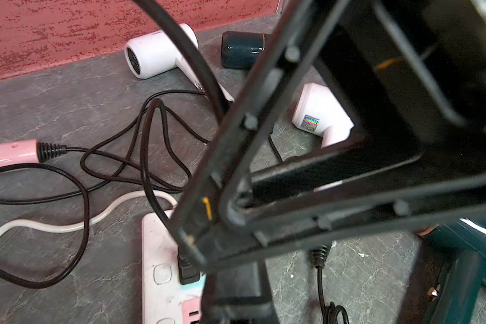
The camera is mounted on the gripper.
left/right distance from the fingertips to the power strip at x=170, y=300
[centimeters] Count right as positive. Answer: -5.9
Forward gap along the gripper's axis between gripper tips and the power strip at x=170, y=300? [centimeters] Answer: 7.7
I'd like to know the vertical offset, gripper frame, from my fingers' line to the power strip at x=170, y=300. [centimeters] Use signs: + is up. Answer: -13.9
